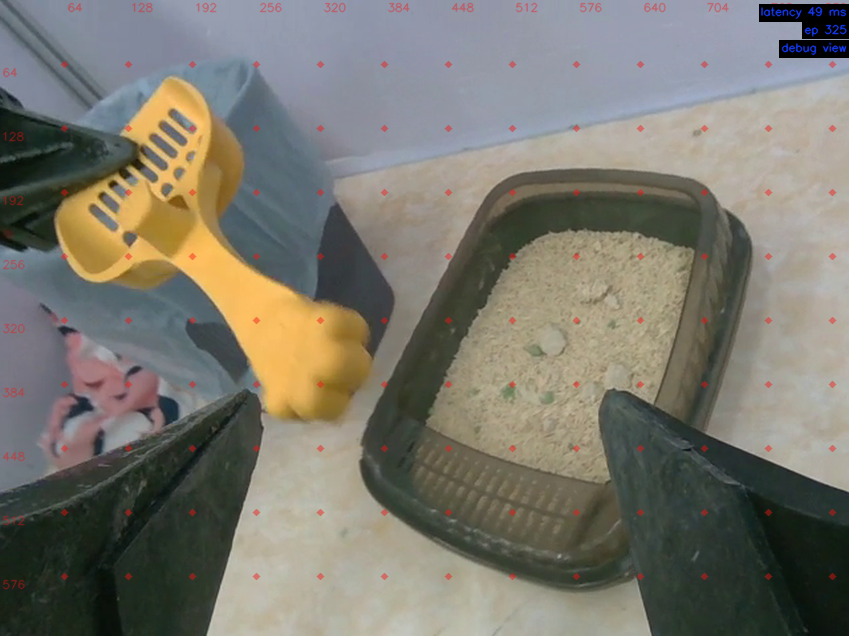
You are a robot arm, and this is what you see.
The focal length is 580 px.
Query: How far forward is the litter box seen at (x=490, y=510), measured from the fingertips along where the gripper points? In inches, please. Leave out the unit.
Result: 3.2
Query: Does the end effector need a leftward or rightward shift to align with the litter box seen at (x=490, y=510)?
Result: right
